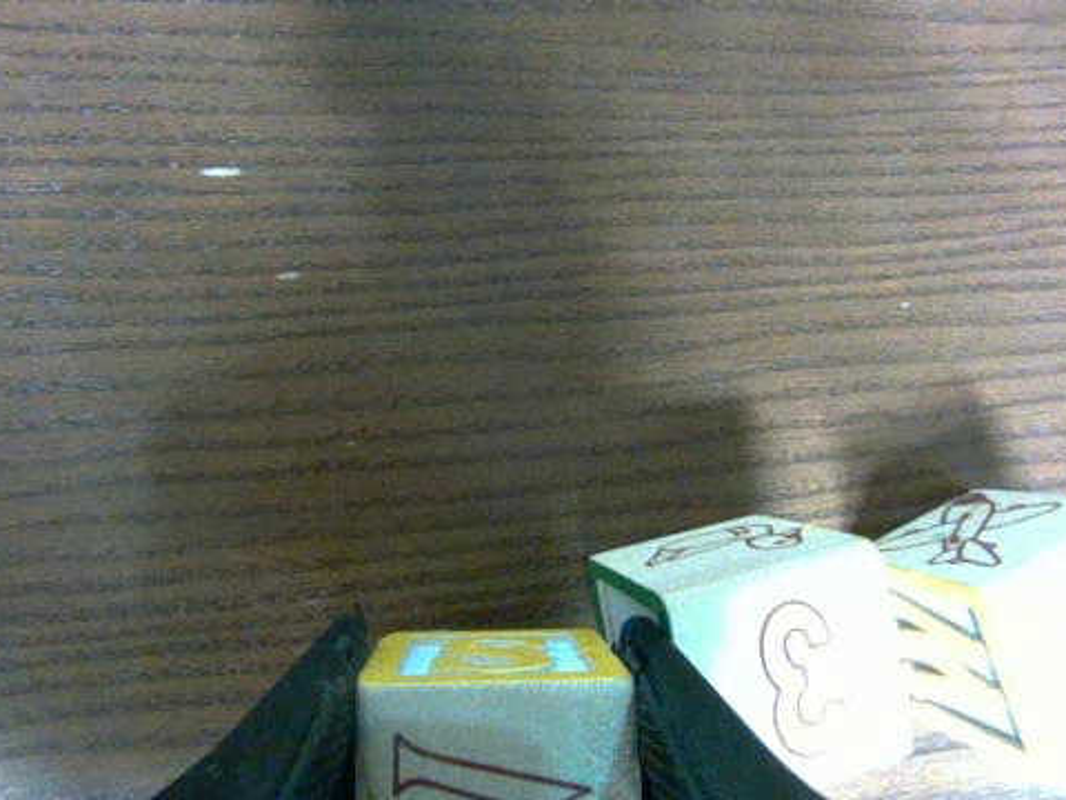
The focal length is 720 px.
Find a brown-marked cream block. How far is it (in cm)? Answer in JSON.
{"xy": [496, 710], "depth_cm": 7.4}
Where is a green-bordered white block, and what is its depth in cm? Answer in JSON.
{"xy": [762, 587], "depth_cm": 8.8}
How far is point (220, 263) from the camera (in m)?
0.10
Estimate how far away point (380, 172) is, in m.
0.11
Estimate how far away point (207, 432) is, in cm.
10.4
